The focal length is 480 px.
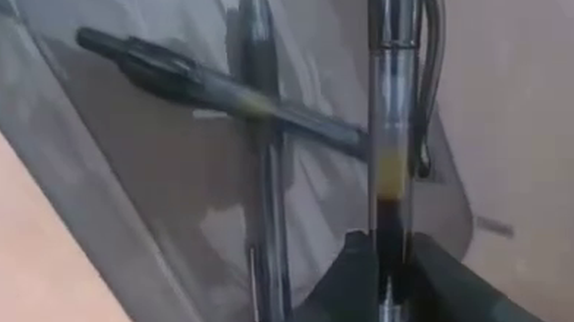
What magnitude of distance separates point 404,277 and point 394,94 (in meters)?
0.037

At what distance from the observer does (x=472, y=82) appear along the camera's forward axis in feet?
0.639

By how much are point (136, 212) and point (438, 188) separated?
0.120 meters

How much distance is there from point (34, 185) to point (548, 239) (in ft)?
0.721

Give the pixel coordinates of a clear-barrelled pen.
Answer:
(388, 100)

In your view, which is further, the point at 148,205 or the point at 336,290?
the point at 148,205

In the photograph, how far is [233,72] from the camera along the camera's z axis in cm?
16.7

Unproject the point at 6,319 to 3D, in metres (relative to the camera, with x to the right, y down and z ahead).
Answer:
(-0.089, 0.051, 0.160)

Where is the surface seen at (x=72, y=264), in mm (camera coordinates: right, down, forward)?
(-70, 34, 162)

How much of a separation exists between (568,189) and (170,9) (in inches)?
7.75

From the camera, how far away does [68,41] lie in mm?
154

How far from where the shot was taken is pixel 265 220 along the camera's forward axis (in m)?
0.177

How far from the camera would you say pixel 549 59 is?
0.671 feet

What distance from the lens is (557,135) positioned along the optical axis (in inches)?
8.34

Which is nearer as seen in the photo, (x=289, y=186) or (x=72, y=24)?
(x=72, y=24)

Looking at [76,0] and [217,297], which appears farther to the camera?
[217,297]

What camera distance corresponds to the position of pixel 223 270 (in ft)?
0.577

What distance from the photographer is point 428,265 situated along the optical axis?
84 millimetres
